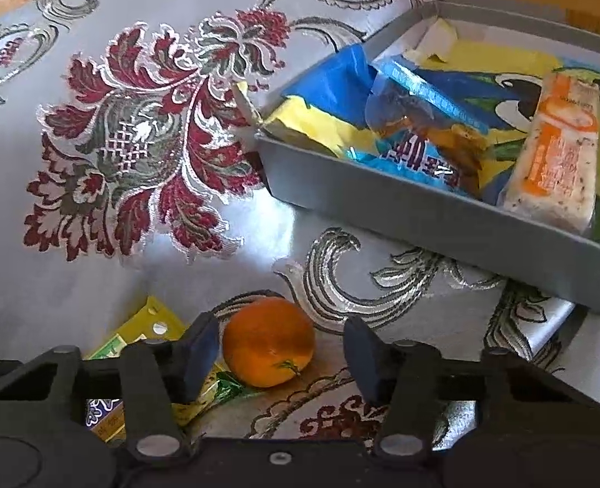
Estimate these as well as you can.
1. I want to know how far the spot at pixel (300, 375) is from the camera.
~15.6 cm.
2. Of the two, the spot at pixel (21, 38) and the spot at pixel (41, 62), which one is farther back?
The spot at pixel (21, 38).
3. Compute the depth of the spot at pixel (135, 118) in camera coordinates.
~21.5 cm.
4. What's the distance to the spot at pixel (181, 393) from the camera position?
~8.7 cm.
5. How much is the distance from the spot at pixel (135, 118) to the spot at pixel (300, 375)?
~16.5 cm.
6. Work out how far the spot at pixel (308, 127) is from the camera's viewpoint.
~18.5 cm.
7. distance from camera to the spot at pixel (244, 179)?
~20.2 cm.
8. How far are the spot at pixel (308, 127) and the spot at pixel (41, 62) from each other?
~18.6 cm.
